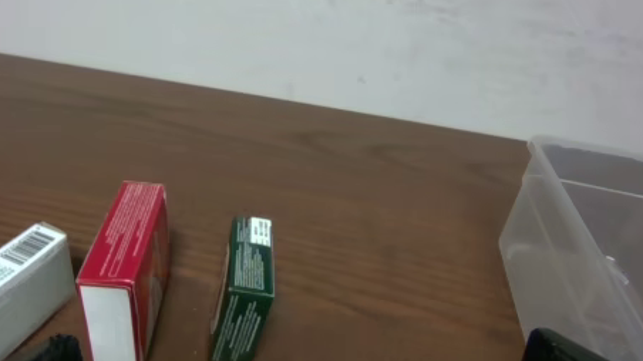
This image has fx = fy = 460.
Estimate how far from the lens point 454,213 is. In centimetres, please.
45

Is it more than 100 cm from the camera to point 413,157?
No.

Estimate the distance between the camera and point 23,88. In centimetres, please.
52

What's the as-the-crow-flies distance from point 14,218 to point 454,213, in centimetres?
38

Is point 635,181 at a shallower depth than point 616,66?
Yes.

Which is nearest the camera out of point 14,218 and point 423,110?
point 14,218

